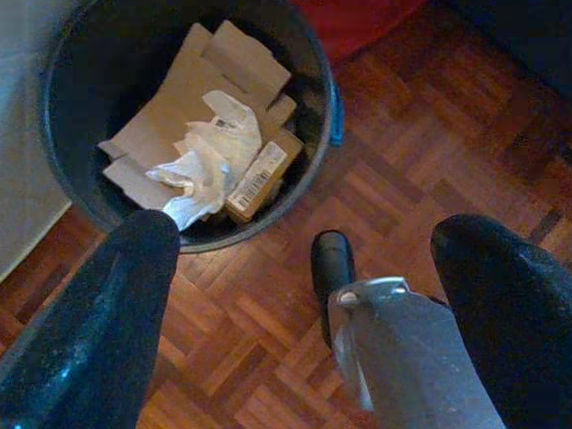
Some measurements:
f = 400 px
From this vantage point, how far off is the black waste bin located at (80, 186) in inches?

~16.8 inches

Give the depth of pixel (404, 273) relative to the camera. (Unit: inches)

~25.7 inches

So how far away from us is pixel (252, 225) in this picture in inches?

~15.0 inches

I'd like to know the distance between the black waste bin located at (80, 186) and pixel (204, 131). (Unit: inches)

~6.5 inches

